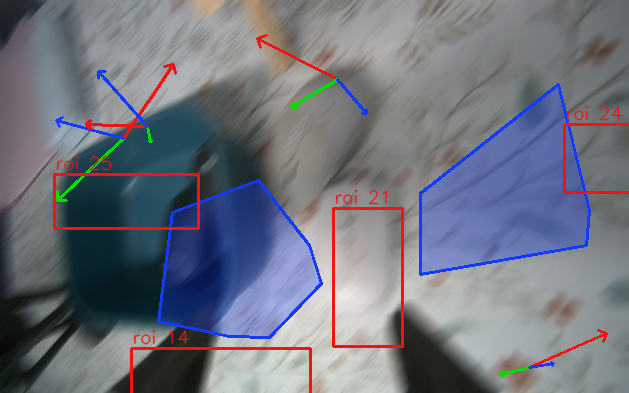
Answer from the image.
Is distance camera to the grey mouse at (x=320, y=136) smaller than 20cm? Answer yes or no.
Yes
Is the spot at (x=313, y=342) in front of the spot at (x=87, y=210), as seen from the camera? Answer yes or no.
Yes
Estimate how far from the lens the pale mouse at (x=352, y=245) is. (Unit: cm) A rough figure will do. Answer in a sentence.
I'd say 15cm.
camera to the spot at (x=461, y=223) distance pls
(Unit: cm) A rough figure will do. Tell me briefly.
Close to 15cm.
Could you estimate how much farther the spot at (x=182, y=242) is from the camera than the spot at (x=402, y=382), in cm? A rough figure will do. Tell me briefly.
Just about 13cm.
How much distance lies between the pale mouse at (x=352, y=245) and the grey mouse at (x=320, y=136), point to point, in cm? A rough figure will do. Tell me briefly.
7cm or so.
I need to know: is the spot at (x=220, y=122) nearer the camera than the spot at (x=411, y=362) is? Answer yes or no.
No
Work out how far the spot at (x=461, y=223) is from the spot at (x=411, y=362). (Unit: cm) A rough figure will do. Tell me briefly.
Around 10cm.
